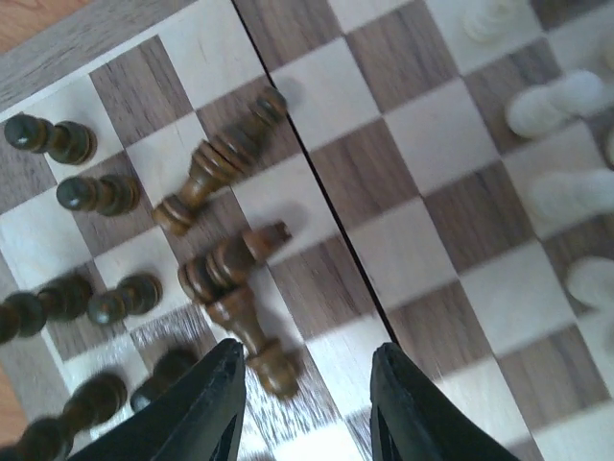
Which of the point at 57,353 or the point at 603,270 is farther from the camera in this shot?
the point at 57,353

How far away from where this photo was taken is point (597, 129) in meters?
0.123

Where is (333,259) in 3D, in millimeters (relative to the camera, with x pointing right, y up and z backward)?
(9, -11, -132)

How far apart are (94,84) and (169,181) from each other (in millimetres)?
45

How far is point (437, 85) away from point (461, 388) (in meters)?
0.105

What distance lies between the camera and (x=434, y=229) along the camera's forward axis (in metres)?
0.129

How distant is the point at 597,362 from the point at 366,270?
84mm

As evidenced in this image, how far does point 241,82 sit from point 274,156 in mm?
29

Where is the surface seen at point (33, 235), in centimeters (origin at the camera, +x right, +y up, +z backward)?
(-10.4, -0.3, -14.1)

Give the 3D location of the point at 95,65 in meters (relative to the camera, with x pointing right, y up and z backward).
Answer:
(-0.077, 0.059, -0.136)

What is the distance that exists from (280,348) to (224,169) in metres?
0.062

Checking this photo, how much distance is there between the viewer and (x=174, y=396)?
0.061 m

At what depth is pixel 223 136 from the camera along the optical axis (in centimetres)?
11.8

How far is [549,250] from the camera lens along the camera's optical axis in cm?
12.6

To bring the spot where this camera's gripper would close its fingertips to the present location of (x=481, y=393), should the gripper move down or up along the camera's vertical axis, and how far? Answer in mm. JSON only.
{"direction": "down", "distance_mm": 25}

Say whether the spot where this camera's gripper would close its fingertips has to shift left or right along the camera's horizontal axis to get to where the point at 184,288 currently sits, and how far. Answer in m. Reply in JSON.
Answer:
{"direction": "left", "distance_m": 0.041}

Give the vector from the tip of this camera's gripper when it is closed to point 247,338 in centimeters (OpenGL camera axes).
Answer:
(-2.1, -0.4, -2.9)

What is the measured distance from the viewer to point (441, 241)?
0.129 metres

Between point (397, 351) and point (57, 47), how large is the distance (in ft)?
0.510

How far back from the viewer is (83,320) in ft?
0.464

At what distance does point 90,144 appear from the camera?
134 millimetres

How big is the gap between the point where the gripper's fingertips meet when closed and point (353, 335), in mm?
40

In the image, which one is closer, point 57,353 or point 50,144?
point 50,144

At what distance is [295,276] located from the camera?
133 millimetres
